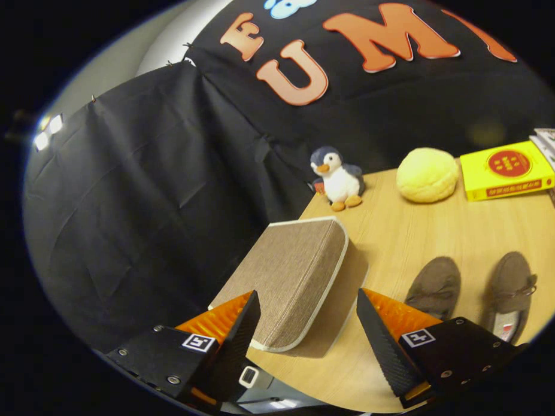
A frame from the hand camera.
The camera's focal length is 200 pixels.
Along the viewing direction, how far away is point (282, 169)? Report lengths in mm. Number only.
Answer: 1066
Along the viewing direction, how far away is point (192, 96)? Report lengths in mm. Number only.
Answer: 894
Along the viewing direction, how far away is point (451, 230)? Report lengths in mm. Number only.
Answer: 294
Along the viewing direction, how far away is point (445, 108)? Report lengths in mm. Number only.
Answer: 364
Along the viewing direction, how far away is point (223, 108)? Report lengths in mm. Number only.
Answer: 945
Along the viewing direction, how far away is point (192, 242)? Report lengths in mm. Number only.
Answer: 823
